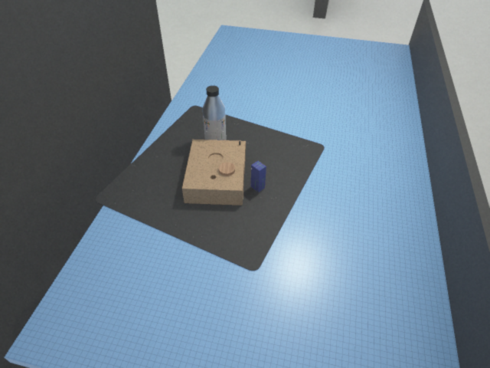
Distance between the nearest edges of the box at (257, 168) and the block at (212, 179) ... 1.7 cm
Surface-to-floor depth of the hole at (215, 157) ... 0.5 cm
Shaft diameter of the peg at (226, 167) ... 3.8 cm
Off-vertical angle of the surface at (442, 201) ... 0°
